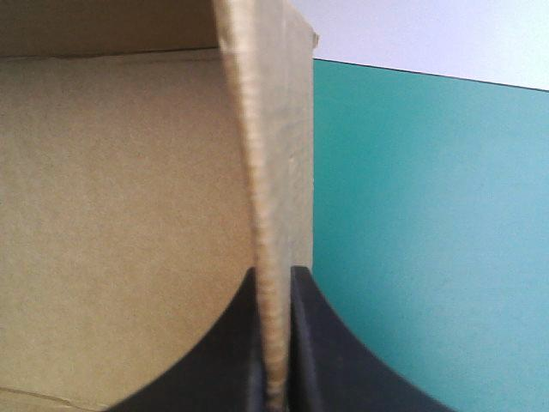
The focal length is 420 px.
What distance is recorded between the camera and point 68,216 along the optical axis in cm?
22.3

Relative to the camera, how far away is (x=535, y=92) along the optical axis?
419 mm

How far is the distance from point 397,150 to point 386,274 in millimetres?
131

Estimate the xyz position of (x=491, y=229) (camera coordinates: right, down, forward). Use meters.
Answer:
(0.189, 0.038, 0.372)

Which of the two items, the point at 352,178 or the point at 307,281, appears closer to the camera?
the point at 307,281

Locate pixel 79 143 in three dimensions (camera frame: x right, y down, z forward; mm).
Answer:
(-99, -21, 217)

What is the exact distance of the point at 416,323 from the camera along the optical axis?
0.358m

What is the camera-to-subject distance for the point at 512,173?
1.275 ft

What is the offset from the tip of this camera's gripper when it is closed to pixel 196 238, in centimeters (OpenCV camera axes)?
(-3.9, -0.7, 8.6)

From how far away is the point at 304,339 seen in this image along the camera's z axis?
0.082 meters

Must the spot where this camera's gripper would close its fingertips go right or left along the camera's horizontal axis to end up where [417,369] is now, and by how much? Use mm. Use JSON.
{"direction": "right", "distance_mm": 114}

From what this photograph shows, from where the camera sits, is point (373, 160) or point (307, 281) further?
point (373, 160)

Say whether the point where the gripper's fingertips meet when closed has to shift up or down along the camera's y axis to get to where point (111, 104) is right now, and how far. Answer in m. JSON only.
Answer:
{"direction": "up", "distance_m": 0.073}

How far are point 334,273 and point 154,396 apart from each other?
1.150 ft

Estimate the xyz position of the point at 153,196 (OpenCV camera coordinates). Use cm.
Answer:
(-6.0, 0.5, 21.1)

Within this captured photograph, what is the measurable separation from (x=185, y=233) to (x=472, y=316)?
259 millimetres

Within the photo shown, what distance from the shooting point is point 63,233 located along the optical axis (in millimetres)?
224

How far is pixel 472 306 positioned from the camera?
1.146ft

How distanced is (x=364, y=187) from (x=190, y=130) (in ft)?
0.869

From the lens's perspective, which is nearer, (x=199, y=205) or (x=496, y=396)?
(x=199, y=205)

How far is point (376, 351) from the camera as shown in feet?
1.178

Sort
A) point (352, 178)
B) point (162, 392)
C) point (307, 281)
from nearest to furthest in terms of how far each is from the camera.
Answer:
point (162, 392) → point (307, 281) → point (352, 178)

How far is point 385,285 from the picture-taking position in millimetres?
380

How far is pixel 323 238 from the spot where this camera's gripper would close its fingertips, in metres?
0.303

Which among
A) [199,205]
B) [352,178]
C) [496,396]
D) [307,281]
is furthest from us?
[352,178]

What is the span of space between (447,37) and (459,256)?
25.6 cm

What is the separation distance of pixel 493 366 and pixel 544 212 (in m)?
0.137
